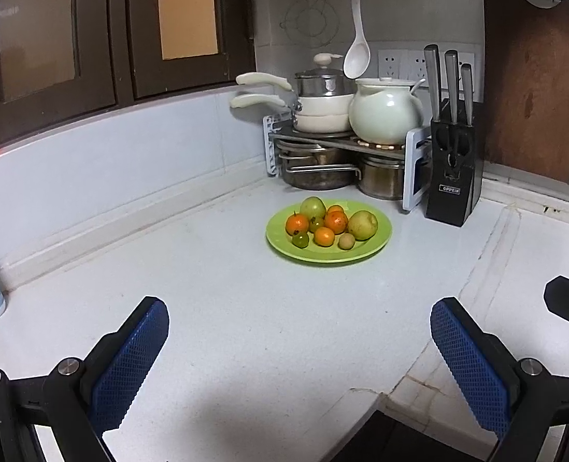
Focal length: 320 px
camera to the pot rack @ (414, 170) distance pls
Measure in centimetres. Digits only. 56.6
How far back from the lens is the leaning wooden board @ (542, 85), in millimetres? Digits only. 434
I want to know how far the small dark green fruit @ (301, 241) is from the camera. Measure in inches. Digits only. 20.8
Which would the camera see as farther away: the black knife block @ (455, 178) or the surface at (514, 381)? black knife block @ (455, 178)
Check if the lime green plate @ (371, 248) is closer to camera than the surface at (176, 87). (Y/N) Y
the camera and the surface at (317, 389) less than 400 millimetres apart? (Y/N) Y
